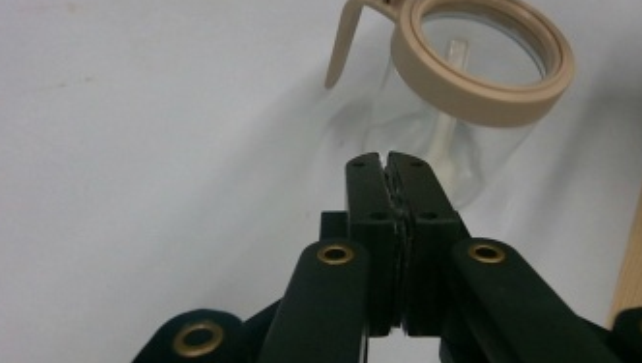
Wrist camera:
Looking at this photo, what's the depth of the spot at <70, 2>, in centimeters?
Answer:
30 cm
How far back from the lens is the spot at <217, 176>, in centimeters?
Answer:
23 cm
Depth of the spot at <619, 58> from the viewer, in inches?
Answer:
14 in
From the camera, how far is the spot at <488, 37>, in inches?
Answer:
8 in
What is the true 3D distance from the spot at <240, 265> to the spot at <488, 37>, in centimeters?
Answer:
16 cm
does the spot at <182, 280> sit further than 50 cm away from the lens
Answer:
no
